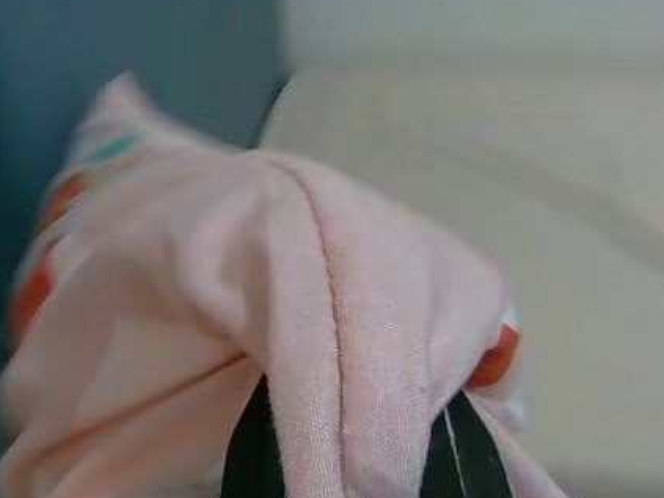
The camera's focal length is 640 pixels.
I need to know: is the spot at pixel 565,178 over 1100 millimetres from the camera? no
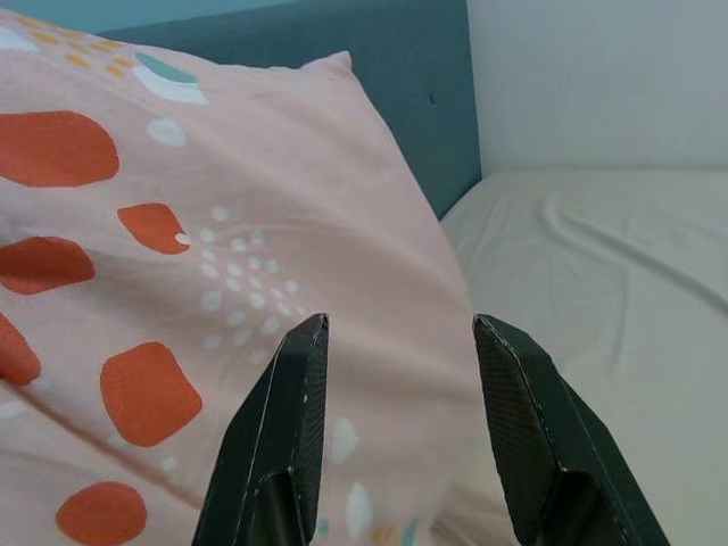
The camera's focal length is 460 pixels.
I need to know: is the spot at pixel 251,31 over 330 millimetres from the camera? yes
